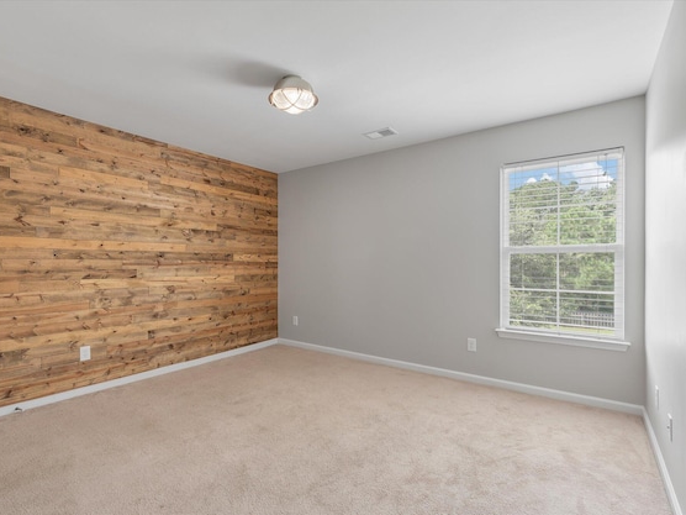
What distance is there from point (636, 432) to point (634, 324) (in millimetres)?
805

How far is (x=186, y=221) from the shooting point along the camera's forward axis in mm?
4198

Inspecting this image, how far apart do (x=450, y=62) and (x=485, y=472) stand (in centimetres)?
251

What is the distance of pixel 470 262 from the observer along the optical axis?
378 cm

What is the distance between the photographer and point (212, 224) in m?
4.49

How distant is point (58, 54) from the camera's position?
224 centimetres

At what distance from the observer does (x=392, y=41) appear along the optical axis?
2.19 metres

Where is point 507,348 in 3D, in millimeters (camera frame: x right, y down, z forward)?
(1541, 858, 3564)

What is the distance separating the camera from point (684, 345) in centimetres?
175

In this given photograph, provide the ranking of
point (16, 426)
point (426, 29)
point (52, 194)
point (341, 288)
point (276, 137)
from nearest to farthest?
point (426, 29) → point (16, 426) → point (52, 194) → point (276, 137) → point (341, 288)

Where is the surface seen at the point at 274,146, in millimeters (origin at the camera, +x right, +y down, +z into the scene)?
(-767, -1235, 4127)

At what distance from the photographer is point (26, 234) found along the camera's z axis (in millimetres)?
2963

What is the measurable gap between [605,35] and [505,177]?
1522 millimetres

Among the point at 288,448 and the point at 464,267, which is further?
the point at 464,267

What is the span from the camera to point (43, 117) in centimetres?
306

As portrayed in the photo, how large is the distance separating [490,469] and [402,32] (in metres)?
2.55

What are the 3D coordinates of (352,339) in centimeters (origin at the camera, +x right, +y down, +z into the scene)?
(11, 102, 466)

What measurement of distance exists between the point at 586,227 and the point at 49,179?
458 cm

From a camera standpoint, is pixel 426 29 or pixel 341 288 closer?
pixel 426 29

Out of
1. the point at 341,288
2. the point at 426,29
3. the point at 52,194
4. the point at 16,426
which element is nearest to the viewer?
the point at 426,29

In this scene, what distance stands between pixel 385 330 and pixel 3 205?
12.3 ft

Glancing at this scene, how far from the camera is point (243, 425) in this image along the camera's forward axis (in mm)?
2728
